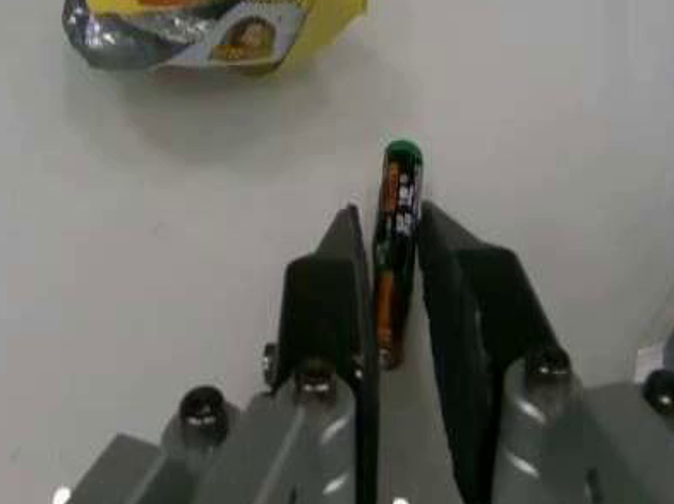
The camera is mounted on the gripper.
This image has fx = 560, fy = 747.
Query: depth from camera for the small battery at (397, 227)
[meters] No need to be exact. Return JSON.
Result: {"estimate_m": 0.12}
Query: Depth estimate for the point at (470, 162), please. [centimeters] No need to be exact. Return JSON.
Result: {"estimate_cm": 13}
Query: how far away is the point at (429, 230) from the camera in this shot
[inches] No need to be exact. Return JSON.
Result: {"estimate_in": 5}
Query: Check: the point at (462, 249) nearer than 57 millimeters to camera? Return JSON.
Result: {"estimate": false}
